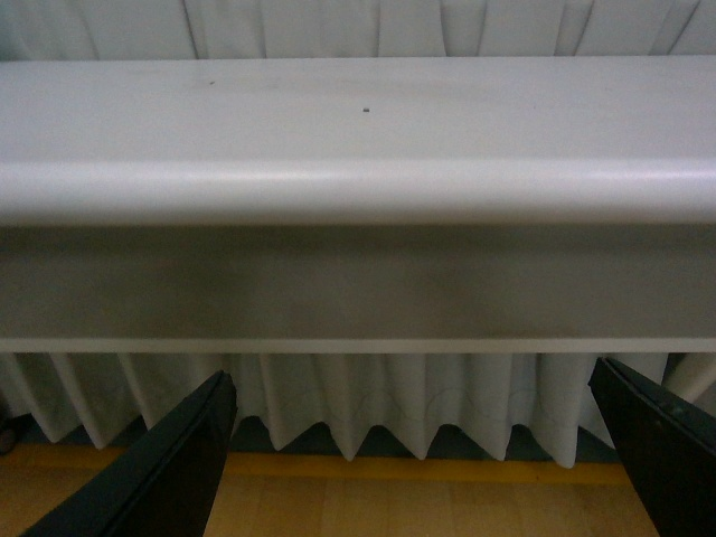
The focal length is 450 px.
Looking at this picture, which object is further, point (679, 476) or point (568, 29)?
point (568, 29)

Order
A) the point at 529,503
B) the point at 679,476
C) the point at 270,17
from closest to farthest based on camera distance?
the point at 679,476, the point at 270,17, the point at 529,503

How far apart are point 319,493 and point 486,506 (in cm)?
30.6

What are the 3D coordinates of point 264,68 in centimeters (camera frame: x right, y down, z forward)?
(-9.9, -21.7, 46.9)

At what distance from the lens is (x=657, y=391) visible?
8.2 cm

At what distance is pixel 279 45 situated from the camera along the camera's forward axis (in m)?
0.505

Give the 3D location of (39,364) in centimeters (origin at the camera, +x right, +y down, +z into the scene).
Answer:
(-60.9, 17.3, 84.3)

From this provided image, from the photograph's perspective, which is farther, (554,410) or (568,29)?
(554,410)

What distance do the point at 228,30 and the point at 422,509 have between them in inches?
32.03

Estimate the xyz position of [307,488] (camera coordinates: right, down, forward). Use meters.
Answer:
(-0.096, 0.403, 0.833)

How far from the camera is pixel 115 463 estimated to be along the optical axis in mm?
73

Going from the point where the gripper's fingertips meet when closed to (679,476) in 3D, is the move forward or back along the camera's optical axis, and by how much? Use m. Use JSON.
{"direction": "back", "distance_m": 0.026}

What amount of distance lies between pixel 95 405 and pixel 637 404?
95.4cm

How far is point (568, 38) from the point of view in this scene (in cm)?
49.9

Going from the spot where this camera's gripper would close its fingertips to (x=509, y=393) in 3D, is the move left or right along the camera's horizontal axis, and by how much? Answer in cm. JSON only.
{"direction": "right", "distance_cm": 28.2}

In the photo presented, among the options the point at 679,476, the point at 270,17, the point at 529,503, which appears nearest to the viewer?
the point at 679,476

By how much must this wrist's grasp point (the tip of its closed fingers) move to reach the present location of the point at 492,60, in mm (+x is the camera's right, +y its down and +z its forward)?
(142, -261, 395)

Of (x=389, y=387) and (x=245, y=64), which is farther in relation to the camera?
(x=389, y=387)

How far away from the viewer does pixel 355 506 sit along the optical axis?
809 millimetres

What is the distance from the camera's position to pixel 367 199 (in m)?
0.185

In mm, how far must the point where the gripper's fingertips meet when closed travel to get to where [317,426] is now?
852

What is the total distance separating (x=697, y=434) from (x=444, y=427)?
88.3cm

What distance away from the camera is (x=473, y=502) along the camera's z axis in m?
0.812

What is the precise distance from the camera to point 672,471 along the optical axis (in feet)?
0.247

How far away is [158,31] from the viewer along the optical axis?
50.3 centimetres

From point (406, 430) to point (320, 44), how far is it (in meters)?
0.684
